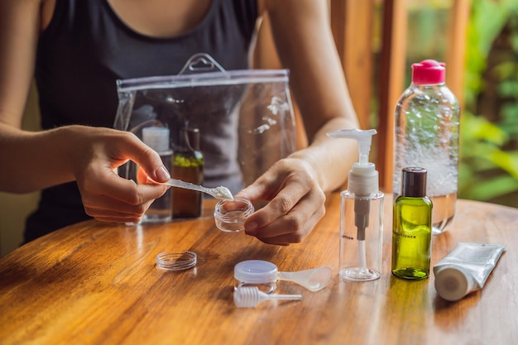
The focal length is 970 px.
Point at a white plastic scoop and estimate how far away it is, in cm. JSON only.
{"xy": [209, 191], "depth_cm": 85.1}
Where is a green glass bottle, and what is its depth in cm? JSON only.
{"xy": [412, 227], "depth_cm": 81.6}
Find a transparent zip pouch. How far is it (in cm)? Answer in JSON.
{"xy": [216, 116], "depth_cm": 109.2}
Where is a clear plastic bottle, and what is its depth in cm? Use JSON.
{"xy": [429, 137], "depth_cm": 96.1}
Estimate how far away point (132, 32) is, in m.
1.09
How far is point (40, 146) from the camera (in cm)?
90.0
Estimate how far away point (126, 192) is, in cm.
81.1
